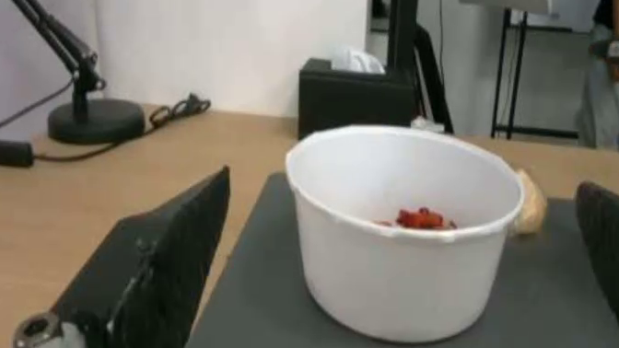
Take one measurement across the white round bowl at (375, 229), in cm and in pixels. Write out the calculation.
Real size ≈ 17.9 cm
Endpoints: (296, 214), (501, 255)
Apparent size = √((501 - 296)² + (255 - 214)²) = 209 px
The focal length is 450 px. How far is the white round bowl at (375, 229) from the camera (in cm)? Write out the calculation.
Distance from the camera = focal length × real size / apparent size = 450 × 17.9 / 209 = 38.5 cm
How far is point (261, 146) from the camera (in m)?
0.76
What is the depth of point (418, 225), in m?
0.51
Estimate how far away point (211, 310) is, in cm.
40.6
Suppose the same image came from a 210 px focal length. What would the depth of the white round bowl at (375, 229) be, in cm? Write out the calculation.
Distance from the camera = focal length × real size / apparent size = 210 × 17.9 / 209 = 18.0 cm
